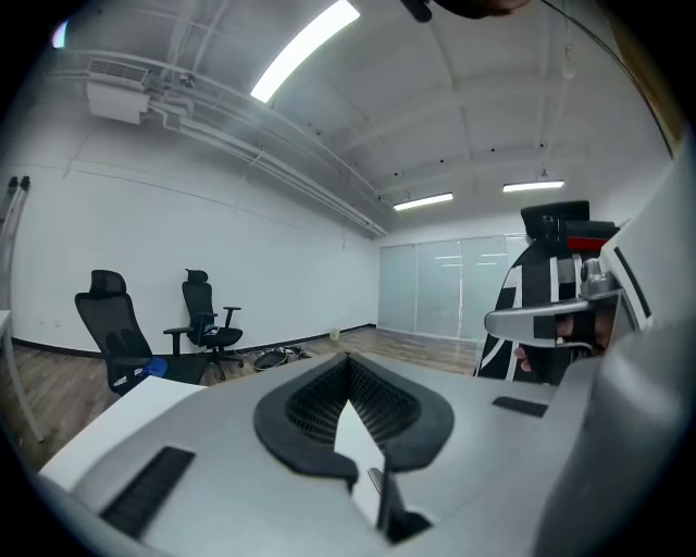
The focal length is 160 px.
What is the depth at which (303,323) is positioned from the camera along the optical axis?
2.88 m

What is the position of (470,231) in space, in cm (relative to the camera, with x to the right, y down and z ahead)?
(286.5, -103.3, 324.8)

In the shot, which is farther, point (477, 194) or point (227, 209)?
point (477, 194)

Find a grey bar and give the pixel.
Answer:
(544, 310)

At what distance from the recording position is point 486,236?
3.00 meters

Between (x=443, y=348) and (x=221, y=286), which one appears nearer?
(x=221, y=286)

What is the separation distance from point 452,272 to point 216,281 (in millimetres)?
4431

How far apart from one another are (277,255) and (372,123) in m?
2.65

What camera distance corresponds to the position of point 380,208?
4162 millimetres

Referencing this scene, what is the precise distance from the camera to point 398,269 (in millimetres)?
4283

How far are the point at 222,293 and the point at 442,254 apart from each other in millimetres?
4357

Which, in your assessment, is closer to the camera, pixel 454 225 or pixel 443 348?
pixel 443 348

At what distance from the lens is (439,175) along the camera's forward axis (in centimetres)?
278.7

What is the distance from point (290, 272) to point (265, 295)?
0.58 m

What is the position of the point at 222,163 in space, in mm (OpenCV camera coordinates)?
(-1777, -1587, 1720)

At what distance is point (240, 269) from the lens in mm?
2053

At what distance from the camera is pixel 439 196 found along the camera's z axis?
8.730 feet

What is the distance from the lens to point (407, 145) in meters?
2.49
